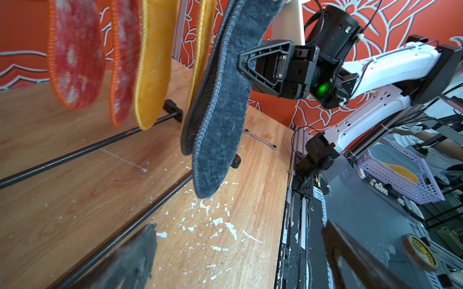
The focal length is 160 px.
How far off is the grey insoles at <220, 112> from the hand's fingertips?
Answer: 128 millimeters
